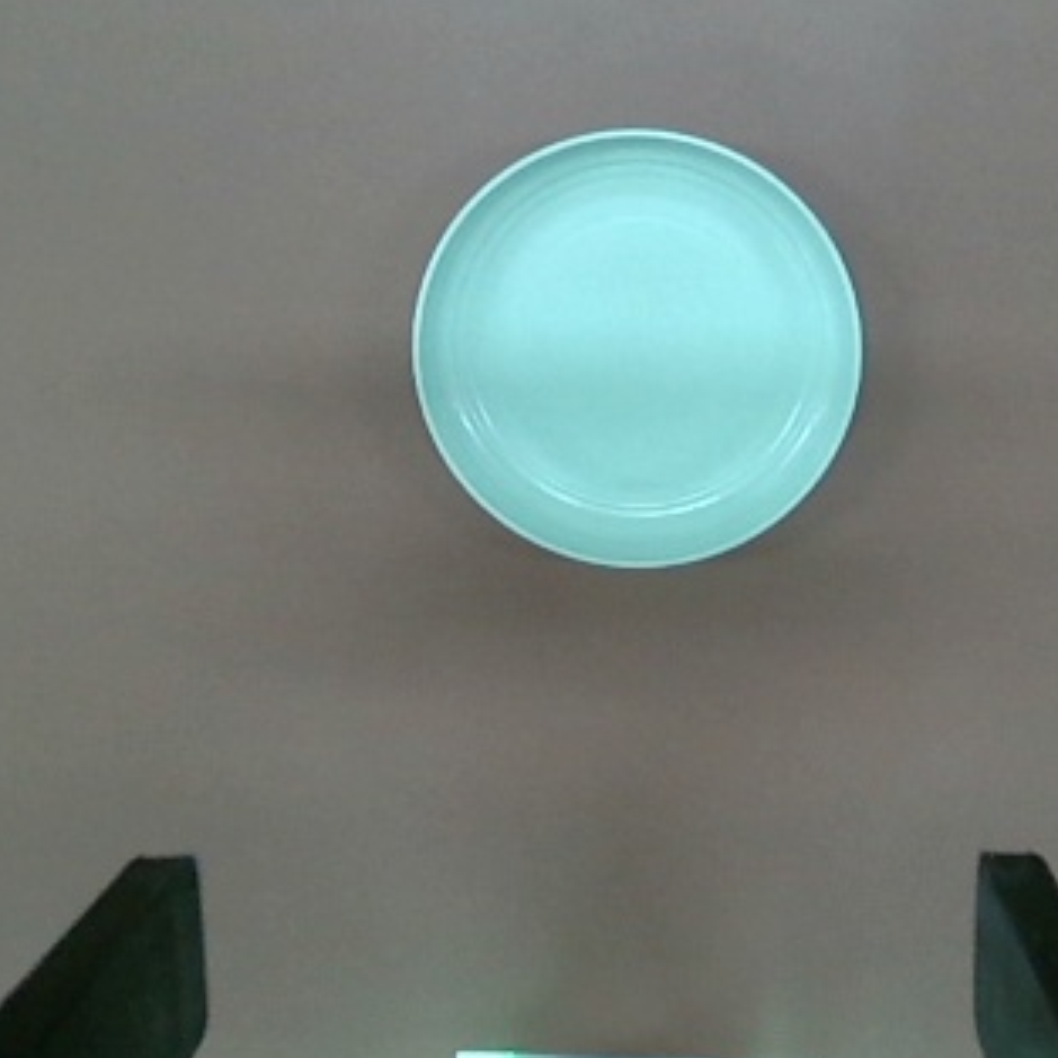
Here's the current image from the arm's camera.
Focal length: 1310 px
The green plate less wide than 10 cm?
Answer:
no
